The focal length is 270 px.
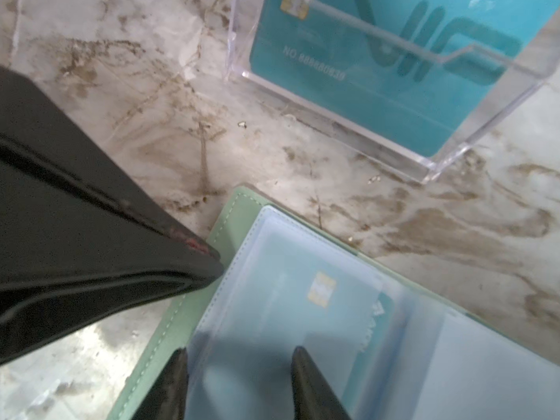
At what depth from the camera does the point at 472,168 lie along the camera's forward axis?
0.133 m

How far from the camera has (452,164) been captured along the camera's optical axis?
132 millimetres

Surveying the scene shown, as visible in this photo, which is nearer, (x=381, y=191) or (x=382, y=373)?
(x=382, y=373)

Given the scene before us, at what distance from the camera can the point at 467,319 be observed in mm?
111

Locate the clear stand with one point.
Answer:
[441,149]

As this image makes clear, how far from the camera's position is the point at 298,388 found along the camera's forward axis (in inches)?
3.43

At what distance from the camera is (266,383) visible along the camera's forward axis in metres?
0.096

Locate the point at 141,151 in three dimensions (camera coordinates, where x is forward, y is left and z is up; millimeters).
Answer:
(115, 64, 25)

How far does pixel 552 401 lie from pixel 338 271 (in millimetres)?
82

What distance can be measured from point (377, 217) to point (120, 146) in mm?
120

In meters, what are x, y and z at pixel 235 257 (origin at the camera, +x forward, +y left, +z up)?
(0.104, 0.018, -0.018)

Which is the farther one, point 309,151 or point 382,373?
point 309,151

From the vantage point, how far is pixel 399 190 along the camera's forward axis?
0.126 metres

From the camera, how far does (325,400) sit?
71 millimetres

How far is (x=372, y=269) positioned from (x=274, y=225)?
0.139 ft

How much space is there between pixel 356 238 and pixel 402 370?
47 millimetres

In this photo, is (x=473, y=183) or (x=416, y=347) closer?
(x=416, y=347)

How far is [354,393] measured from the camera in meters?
0.099
